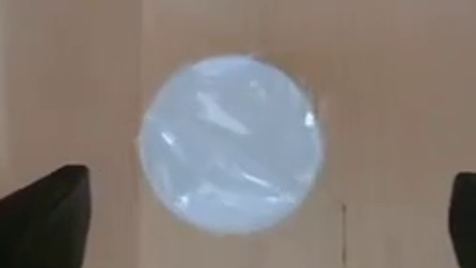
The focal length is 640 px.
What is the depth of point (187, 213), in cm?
16.0
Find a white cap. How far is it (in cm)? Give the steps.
Position in the image: (229, 146)
Opposite edges: (140, 144), (321, 144)
Apparent size = 321 - 140 = 181 px
Real size ≈ 4.4 cm
Depth = focal length * real size / apparent size = 640 * 4.4 / 181 = 15.6 cm
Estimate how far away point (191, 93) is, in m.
0.154
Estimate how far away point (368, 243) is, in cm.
22.2
